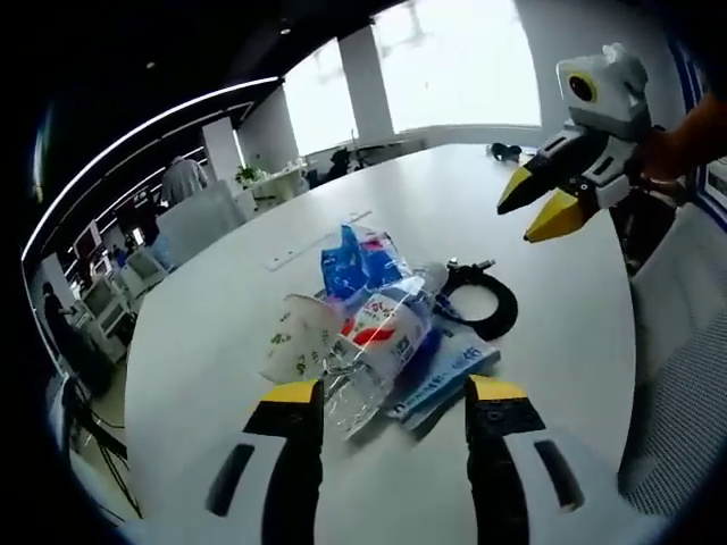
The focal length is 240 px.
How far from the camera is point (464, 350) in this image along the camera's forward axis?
20.2 cm

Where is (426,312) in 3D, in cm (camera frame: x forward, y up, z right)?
(20.8, -2.9, 3.4)

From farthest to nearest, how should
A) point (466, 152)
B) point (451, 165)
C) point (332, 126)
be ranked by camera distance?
point (332, 126) > point (466, 152) > point (451, 165)

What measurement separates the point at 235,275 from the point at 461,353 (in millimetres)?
496

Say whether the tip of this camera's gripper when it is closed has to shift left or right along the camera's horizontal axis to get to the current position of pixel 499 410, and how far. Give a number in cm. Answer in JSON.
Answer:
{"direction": "right", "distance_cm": 4.6}

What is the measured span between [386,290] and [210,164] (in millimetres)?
5913

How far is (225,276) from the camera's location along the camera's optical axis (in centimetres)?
48.1

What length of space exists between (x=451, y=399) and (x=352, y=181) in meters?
0.99

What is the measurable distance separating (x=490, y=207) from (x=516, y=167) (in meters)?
0.51

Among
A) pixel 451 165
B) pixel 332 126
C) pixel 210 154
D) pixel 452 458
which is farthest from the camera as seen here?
pixel 210 154

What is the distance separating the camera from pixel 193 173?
5.427 ft

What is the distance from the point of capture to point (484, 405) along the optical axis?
0.263 feet

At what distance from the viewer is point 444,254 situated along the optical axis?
1.184ft

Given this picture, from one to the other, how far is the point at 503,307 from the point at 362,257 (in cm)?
17.9

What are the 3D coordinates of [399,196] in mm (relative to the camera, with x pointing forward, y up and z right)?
(648, 231, 33)

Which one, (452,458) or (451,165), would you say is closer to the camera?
(452,458)

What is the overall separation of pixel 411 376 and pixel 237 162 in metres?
6.11

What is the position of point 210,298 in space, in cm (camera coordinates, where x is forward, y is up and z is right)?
(41.0, -4.0, -37.6)

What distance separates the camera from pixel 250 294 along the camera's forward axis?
38.3 centimetres

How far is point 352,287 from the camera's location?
0.28 metres

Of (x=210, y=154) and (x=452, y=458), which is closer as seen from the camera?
(x=452, y=458)

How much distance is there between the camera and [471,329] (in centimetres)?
21.4

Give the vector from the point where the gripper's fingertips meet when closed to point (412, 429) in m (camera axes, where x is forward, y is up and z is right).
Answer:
(0.040, -0.070, 0.023)

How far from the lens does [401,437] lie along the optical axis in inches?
6.30

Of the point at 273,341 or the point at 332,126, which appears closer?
the point at 273,341

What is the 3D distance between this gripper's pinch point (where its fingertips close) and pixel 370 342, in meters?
0.05

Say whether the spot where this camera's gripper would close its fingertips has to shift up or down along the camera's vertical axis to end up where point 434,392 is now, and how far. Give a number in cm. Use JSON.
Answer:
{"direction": "down", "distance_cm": 3.5}
